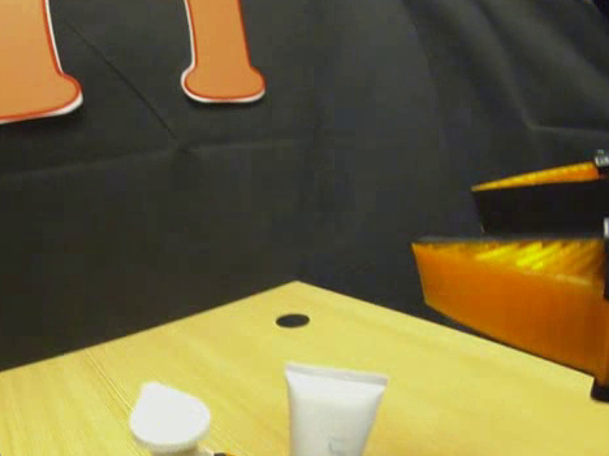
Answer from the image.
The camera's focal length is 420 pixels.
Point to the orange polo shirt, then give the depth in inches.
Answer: I can't find the orange polo shirt in this picture.
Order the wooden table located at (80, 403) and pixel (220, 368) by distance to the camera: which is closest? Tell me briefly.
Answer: Going with the wooden table located at (80, 403).
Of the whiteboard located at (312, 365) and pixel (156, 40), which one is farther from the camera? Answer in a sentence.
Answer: There isn't a whiteboard in this view.
